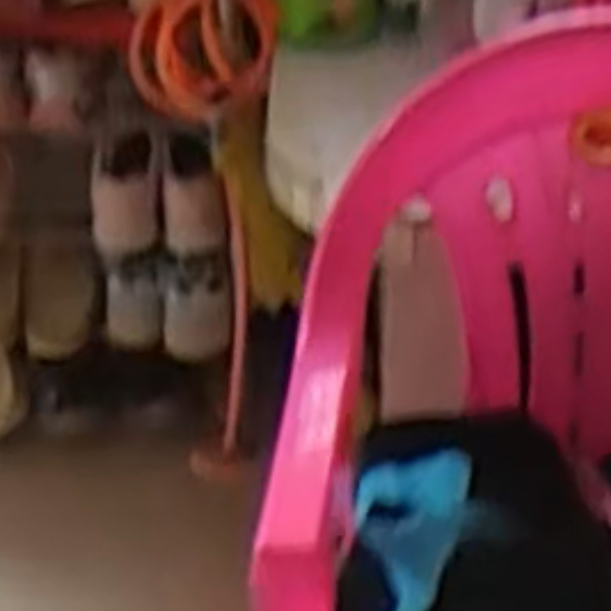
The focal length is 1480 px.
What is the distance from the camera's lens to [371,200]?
132.7 centimetres

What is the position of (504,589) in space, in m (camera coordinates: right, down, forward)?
(0.155, 0.220, 1.169)

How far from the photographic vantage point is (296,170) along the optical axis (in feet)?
4.505

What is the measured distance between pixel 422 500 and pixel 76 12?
627 millimetres

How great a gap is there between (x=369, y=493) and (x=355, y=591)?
119mm

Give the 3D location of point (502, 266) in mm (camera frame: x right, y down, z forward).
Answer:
(176, -35, 1330)

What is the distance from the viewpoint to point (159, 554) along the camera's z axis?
1.810m

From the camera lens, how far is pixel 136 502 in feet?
5.977

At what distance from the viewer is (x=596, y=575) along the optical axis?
116.5cm

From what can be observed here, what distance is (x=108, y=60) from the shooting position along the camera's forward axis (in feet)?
5.105

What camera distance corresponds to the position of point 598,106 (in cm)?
123.5

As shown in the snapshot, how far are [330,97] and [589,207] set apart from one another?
261 millimetres

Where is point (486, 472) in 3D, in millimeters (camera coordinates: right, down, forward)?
(153, 140, 1263)

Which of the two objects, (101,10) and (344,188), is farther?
(101,10)

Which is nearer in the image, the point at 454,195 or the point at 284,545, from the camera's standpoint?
the point at 284,545

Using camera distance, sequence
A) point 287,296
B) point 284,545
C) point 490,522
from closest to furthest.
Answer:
point 284,545
point 490,522
point 287,296

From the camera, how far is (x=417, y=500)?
49.23 inches

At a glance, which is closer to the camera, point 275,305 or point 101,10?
point 101,10

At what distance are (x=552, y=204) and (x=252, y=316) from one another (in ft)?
1.656

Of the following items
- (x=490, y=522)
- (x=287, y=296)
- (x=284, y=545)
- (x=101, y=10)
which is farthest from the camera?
(x=287, y=296)

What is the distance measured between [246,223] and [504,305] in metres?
0.393

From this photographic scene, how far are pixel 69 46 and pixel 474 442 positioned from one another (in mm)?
610

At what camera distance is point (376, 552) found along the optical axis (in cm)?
120.6
